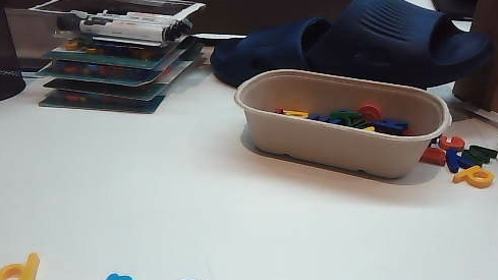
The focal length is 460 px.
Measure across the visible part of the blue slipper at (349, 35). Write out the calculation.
Physical span ≈ 26.8 cm
Edges: (249, 35), (487, 36)
Span in the image = sqrt((487 - 249)^2 + (36 - 35)^2) = 238 px
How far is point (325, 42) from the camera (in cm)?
49.6
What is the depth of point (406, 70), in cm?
46.4
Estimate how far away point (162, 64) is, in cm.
53.3
